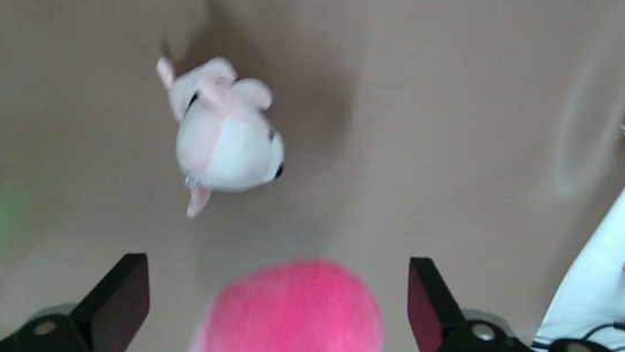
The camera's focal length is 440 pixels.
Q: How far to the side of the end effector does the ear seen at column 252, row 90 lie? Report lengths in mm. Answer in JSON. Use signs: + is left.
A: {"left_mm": 56}
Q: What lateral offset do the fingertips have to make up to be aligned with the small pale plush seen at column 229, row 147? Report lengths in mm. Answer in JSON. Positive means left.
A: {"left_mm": 68}
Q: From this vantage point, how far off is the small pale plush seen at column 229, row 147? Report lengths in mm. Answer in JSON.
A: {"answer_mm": 445}
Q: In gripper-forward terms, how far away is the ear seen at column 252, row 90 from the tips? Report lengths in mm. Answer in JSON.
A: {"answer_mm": 374}
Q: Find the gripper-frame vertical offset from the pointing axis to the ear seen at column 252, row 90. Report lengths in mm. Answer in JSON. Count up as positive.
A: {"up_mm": 62}
